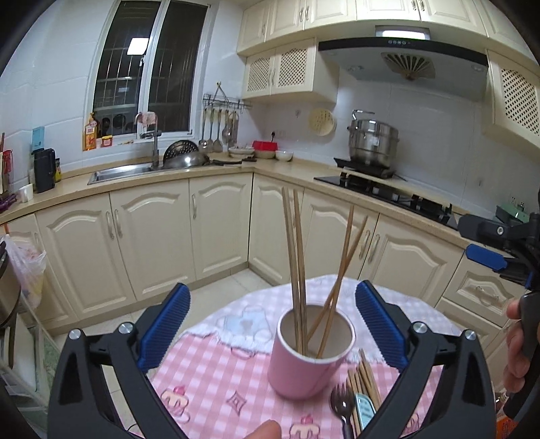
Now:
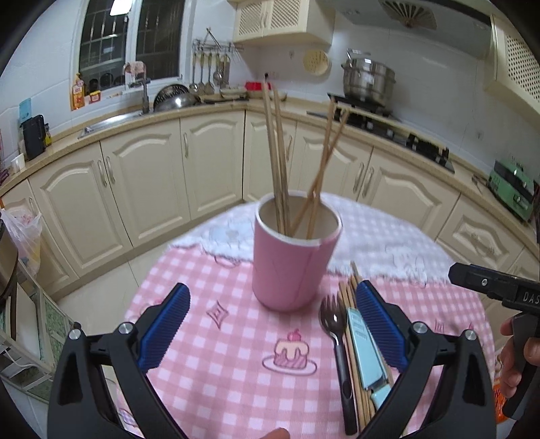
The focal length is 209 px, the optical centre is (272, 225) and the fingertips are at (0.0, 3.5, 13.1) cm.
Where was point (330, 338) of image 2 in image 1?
[339, 420]
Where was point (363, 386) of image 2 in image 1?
out of view
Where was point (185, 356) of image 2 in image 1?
[207, 437]
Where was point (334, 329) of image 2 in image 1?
[343, 412]
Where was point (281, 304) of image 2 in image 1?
[296, 394]
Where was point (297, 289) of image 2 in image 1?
[312, 388]
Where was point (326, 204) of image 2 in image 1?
[341, 313]
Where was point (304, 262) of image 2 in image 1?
[320, 373]
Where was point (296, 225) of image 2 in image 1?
[312, 331]
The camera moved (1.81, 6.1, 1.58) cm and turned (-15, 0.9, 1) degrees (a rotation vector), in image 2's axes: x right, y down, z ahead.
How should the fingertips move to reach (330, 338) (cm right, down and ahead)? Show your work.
In image 1: (339, 420)
Lens distortion: too large to triangulate
Depth by eye: about 20.0 cm
Right of the camera: about 6.5 cm
Down from the camera: about 12.5 cm
From the fingertips = (right, down, depth) - fingertips = (6.5, 12.5, 20.0) - (0.0, 3.5, 13.1) = (6.5, 9.0, 6.9) cm
Between the fingers? no
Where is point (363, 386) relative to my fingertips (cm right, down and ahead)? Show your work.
In image 1: out of view, so can't triangulate
Depth by eye: about 14.5 cm
Right of the camera: about 9.1 cm
Down from the camera: about 16.0 cm
From the fingertips = (right, down, depth) - fingertips = (9.1, 16.0, 14.5) - (0.0, 3.5, 13.1) = (9.1, 12.5, 1.4) cm
Between the fingers? no
